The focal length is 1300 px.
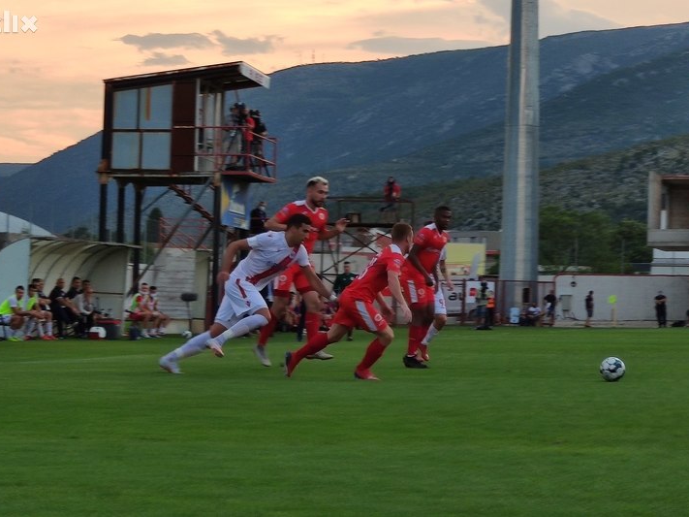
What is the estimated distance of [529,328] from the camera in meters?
46.0

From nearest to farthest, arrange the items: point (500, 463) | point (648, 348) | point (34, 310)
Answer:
point (500, 463)
point (648, 348)
point (34, 310)

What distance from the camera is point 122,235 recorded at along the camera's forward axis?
43694 millimetres

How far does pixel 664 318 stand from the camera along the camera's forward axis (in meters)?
51.2

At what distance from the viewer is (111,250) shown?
118 feet

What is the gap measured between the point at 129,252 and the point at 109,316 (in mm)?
1914

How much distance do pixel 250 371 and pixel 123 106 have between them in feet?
93.1

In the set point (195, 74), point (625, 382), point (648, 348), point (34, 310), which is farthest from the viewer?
point (195, 74)

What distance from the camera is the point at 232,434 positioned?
30.6ft

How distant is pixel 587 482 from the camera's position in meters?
7.20

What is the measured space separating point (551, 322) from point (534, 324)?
100 centimetres

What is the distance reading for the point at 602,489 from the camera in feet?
22.9

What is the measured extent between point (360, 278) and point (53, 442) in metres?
6.34

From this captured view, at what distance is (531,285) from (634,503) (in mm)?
47400

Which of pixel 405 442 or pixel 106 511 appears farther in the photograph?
pixel 405 442

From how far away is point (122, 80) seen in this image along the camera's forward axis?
43067 mm

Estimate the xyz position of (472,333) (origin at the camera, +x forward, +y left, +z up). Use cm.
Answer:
(3792, -372, -217)

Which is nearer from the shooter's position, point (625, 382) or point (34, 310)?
point (625, 382)

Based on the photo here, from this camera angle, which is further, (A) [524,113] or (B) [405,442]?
(A) [524,113]

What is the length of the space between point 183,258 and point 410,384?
28802 millimetres

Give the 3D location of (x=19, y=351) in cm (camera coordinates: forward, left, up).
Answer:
(2421, 600, -172)

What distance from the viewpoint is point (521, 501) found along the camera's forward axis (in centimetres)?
666

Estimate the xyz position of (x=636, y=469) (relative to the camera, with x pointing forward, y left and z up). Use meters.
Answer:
(7.60, -1.70, -1.23)
